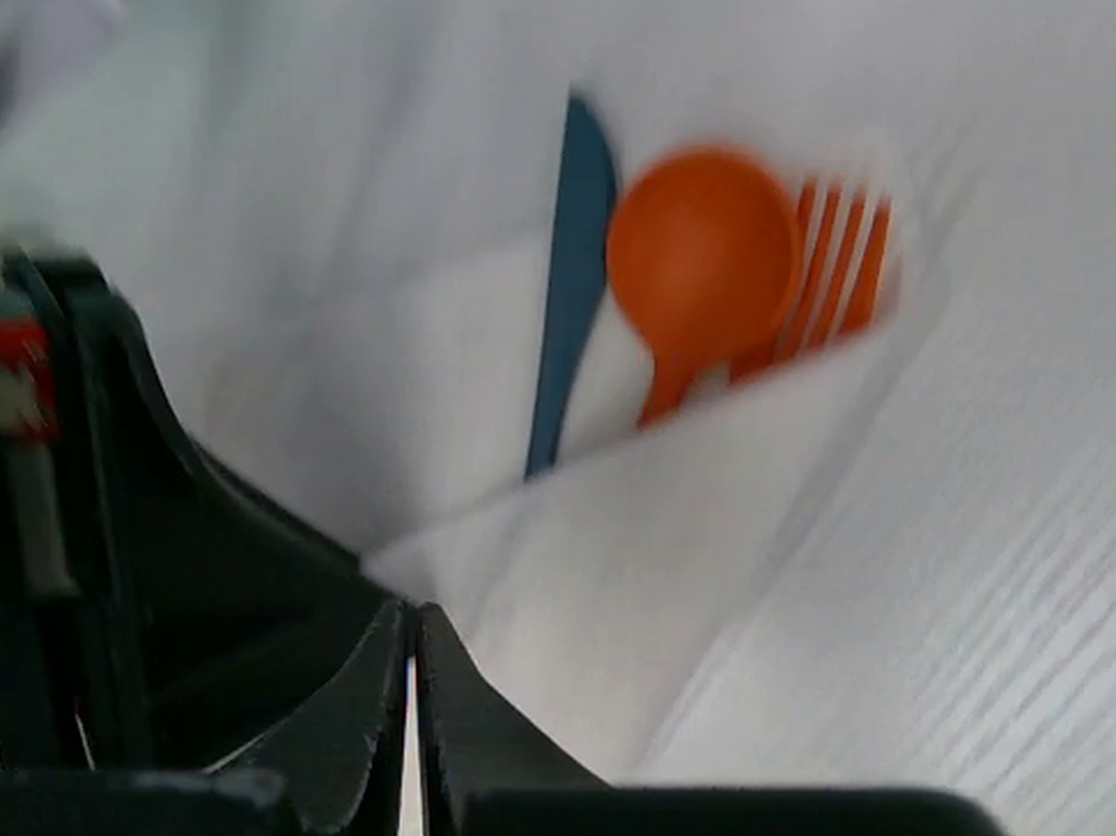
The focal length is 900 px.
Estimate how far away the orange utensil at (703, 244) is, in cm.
18.6
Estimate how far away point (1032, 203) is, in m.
0.17
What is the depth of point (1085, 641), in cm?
17.7
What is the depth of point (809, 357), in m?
0.19
